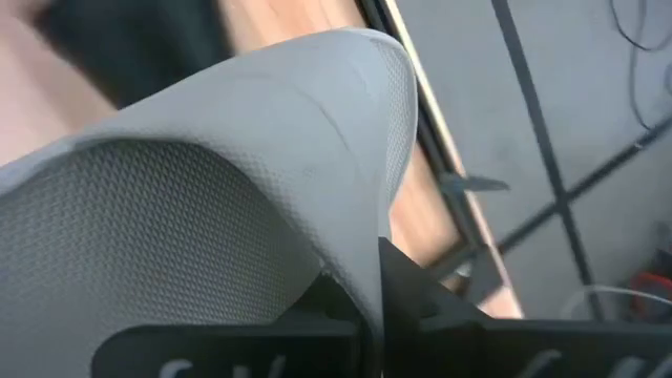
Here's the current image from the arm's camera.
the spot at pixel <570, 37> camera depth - 1.5 m
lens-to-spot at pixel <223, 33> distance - 0.2 m
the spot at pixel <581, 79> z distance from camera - 1.6 m
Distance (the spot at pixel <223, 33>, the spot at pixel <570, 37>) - 1.8 m
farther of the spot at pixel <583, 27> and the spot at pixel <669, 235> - the spot at pixel <669, 235>
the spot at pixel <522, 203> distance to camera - 1.6 m
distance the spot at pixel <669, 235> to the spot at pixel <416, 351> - 2.7 m
